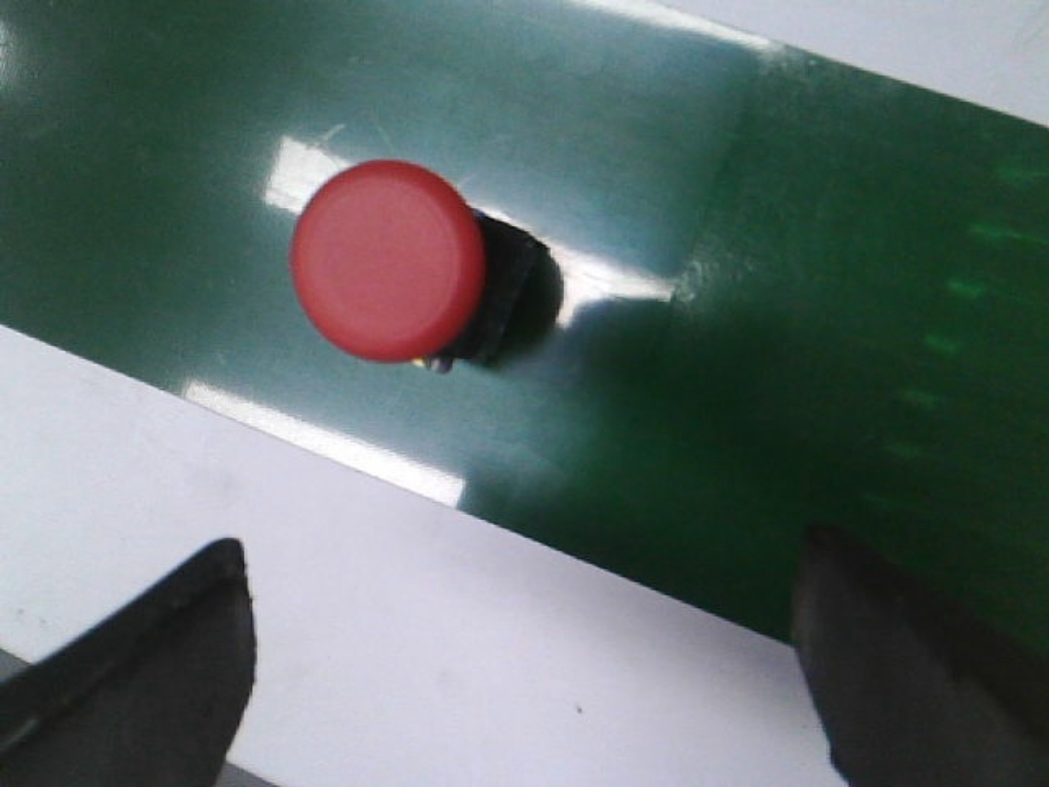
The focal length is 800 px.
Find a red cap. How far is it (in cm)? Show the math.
Pixel: (387, 246)
Opposite edges: (387, 161), (387, 361)
Span in the image = 361 - 161 = 200 px
True span ≈ 3.7 cm
Distance = focal length · true span / span in the image = 800 · 3.7 / 200 = 14.8 cm
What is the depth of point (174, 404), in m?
0.315
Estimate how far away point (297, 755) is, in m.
0.315
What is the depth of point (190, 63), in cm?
23.2
